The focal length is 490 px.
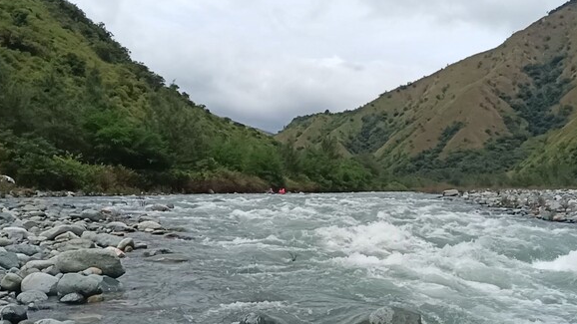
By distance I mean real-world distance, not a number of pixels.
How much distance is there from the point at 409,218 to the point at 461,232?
4077mm

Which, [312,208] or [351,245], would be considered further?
[312,208]

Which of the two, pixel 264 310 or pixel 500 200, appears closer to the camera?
pixel 264 310

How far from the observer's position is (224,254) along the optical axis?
464 inches

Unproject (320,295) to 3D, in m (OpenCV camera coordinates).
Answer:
(0.57, 2.37, 8.60)

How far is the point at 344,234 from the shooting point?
1478 cm

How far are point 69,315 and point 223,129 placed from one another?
66.6 meters

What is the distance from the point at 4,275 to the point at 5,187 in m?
18.2

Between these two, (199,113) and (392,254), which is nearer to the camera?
(392,254)

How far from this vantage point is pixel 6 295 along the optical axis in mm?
7104

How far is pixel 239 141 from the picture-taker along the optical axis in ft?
185

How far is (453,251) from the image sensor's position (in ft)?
41.6

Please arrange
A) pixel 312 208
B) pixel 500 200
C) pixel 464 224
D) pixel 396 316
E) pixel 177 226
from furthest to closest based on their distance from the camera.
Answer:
1. pixel 500 200
2. pixel 312 208
3. pixel 464 224
4. pixel 177 226
5. pixel 396 316

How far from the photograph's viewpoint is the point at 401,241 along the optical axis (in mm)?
13796

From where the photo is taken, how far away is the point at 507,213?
2571 centimetres

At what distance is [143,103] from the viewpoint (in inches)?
2249

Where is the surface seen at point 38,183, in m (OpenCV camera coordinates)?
(-13.57, 1.19, 26.29)

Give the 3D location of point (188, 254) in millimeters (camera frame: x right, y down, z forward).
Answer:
(-2392, 2212, 11556)

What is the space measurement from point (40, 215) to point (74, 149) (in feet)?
58.0

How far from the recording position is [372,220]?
1896 centimetres

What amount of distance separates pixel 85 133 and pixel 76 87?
14507mm

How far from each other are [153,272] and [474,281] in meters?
6.53

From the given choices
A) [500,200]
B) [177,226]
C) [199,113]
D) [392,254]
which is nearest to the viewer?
[392,254]
